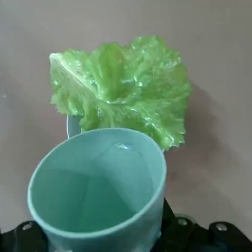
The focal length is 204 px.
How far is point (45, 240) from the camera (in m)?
0.090
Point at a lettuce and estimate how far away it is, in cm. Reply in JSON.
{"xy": [125, 86], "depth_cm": 19.4}
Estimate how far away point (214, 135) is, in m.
0.211
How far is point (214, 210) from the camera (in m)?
0.205
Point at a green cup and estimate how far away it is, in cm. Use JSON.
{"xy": [98, 184], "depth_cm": 15.2}
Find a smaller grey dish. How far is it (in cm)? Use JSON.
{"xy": [73, 126], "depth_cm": 23.3}
